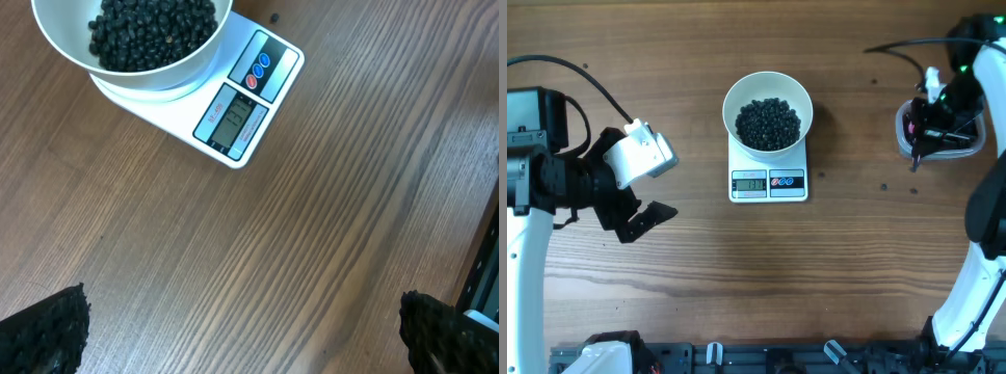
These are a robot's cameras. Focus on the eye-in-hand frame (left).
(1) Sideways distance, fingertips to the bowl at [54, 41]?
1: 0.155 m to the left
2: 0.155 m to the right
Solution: 1
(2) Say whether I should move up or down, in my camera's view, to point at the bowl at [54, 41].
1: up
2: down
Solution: 1
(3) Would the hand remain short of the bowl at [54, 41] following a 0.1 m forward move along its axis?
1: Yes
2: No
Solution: 1
